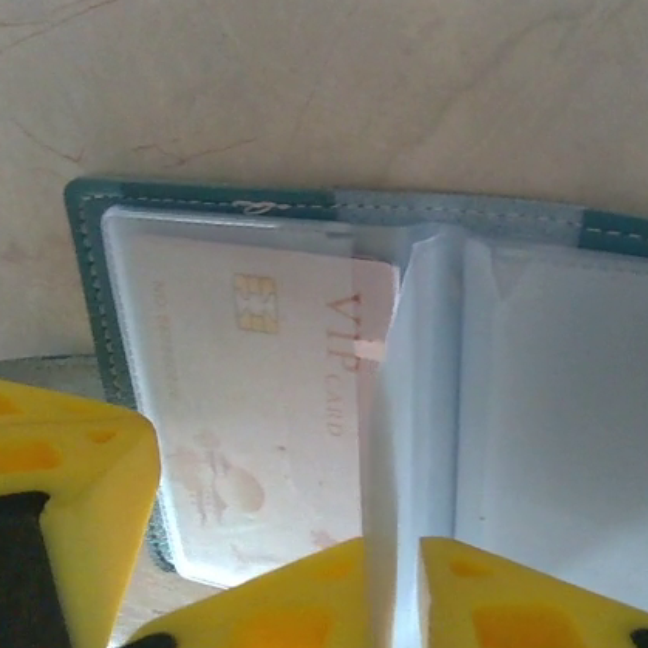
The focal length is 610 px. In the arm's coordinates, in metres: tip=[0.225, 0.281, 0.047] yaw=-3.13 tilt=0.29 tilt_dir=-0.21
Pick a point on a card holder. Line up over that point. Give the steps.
Card holder: at (630, 405)
Where the gripper would land: (438, 467)
Error right in the picture ≈ 0.032 m
Error up in the picture ≈ 0.017 m
Picture right, in the arm's axes = (cos(yaw), sin(yaw)) = (cos(-3.13), sin(-3.13)) = (-1.000, -0.012)
Picture up, in the arm's axes = (-sin(yaw), cos(yaw)) = (0.012, -1.000)
Move = error right × picture right + error up × picture up = 0.032 × (-1.000, -0.012) + 0.017 × (0.012, -1.000) = (-0.032, -0.017) m
New position = tip + move = (0.225, 0.281) + (-0.032, -0.017) = (0.193, 0.264) m
Distance to move = √((-0.032)² + (-0.017)²) = 0.036 m
Lined up already (within 0.02 m)? 0.036 ≥ 0.02, so no
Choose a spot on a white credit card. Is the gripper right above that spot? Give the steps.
White credit card: at (254, 344)
Where the gripper would land: (438, 467)
Error right in the picture ≈ -0.036 m
Error up in the picture ≈ 0.023 m
Picture right, in the arm's axes = (cos(yaw), sin(yaw)) = (cos(-3.13), sin(-3.13)) = (-1.000, -0.012)
Picture up, in the arm's axes = (-sin(yaw), cos(yaw)) = (0.012, -1.000)
Move = error right × picture right + error up × picture up = -0.036 × (-1.000, -0.012) + 0.023 × (0.012, -1.000) = (0.036, -0.023) m
New position = tip + move = (0.225, 0.281) + (0.036, -0.023) = (0.261, 0.258) m
Distance to move = √(0.036² + (-0.023)²) = 0.043 m
Lined up (within 0.02 m)? 0.043 ≥ 0.02, so no
